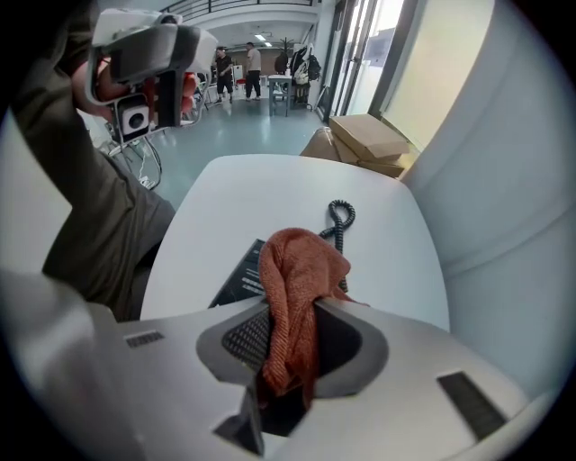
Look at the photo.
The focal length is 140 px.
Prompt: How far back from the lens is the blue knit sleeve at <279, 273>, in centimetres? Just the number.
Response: Not in frame

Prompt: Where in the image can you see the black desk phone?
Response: <238, 275>

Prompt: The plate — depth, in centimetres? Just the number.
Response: No plate visible

